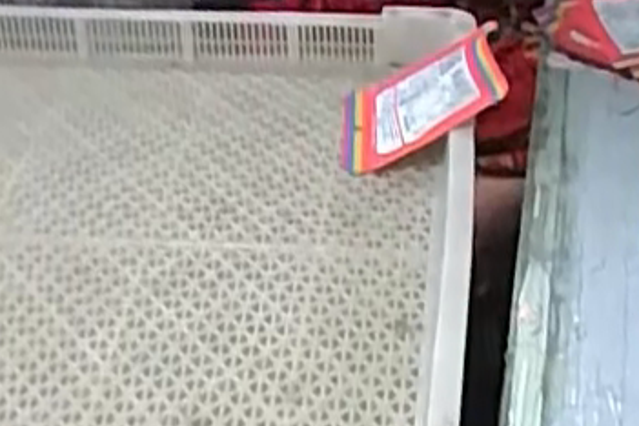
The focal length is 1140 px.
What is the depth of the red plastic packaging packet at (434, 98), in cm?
86.5
